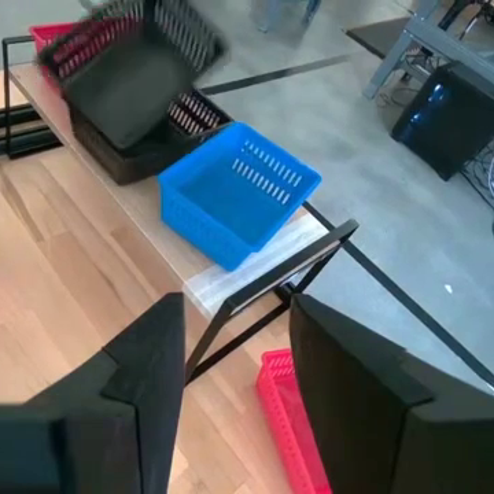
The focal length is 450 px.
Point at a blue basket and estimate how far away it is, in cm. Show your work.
Pixel: (238, 185)
Opposite edges: (191, 153), (277, 230)
Size in pixels = √((277 - 191)² + (230 - 153)²) = 115 px
True size ≈ 12.6 cm
Distance = focal length · true size / size in pixels = 450 · 12.6 / 115 = 49.3 cm
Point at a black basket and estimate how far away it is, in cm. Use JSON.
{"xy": [198, 118], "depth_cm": 54.8}
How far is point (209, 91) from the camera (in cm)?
227.8
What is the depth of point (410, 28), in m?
2.397
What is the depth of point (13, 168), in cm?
63.3
